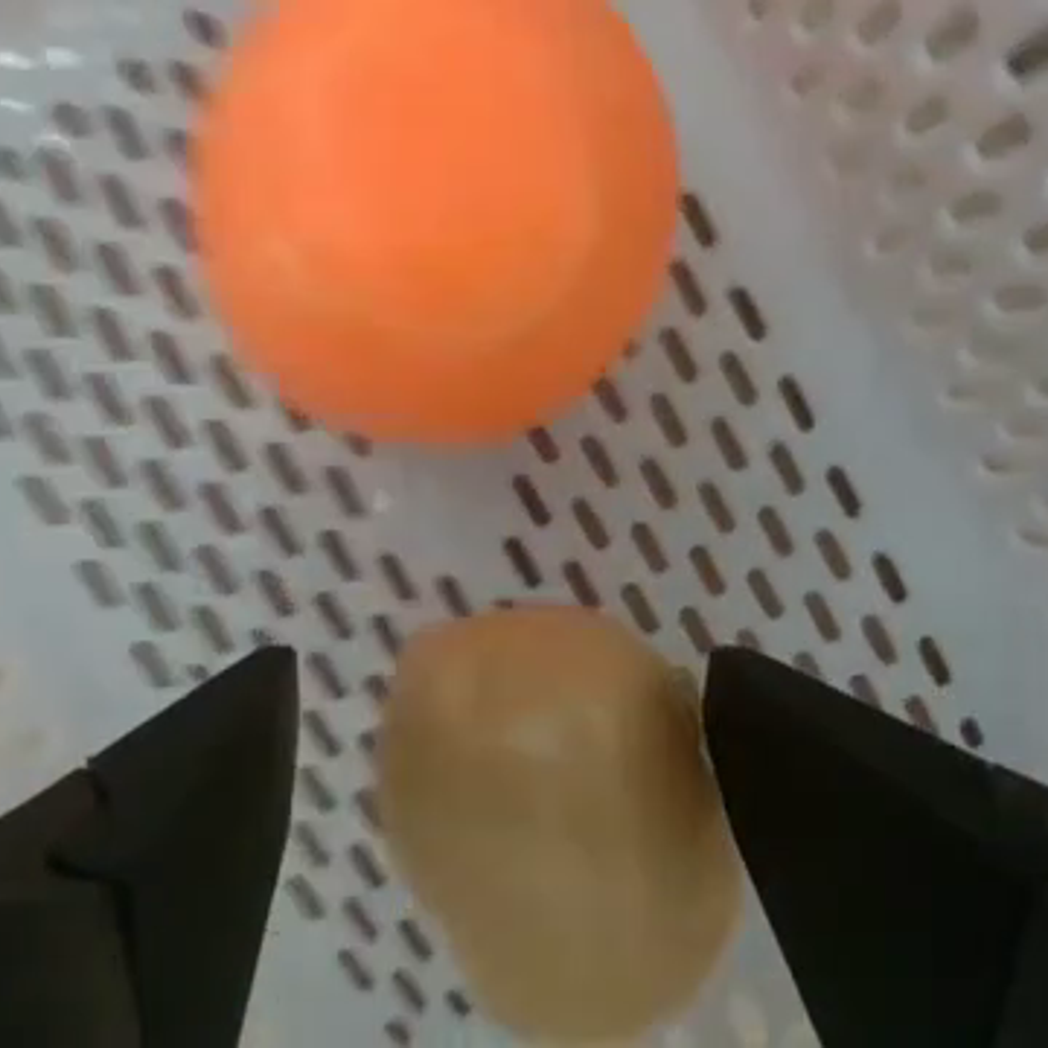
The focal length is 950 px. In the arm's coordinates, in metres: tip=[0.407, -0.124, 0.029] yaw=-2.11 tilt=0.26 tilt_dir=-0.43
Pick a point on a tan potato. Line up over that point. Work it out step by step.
Tan potato: pixel (557, 831)
Where the gripper would land: (513, 697)
Error right in the image ≈ 0.005 m
Error up in the image ≈ -0.014 m
Image right, in the arm's axes = (cos(yaw), sin(yaw)) = (cos(-2.11), sin(-2.11)) = (-0.513, -0.858)
Image up, in the arm's axes = (-sin(yaw), cos(yaw)) = (0.858, -0.513)
Move = error right · image right + error up · image up = 0.005 · (-0.513, -0.858) + (-0.014) · (0.858, -0.513) = (-0.015, 0.003) m
Target = tip + move = (0.407, -0.124) + (-0.015, 0.003) = (0.392, -0.121) m
Distance to move = √((-0.015)² + 0.003²) = 0.015 m
Lined up before moving (within 0.02 m)? 0.015 < 0.02, so yes
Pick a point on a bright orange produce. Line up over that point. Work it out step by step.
Bright orange produce: pixel (441, 149)
Where the gripper would land: (513, 697)
Error right in the image ≈ -0.007 m
Error up in the image ≈ 0.055 m
Image right, in the arm's axes = (cos(yaw), sin(yaw)) = (cos(-2.11), sin(-2.11)) = (-0.513, -0.858)
Image up, in the arm's axes = (-sin(yaw), cos(yaw)) = (0.858, -0.513)
Move = error right · image right + error up · image up = -0.007 · (-0.513, -0.858) + 0.055 · (0.858, -0.513) = (0.051, -0.022) m
Target = tip + move = (0.407, -0.124) + (0.051, -0.022) = (0.458, -0.146) m
Distance to move = √(0.051² + (-0.022)²) = 0.056 m
Lined up before moving (within 0.02 m)? 0.056 ≥ 0.02, so no
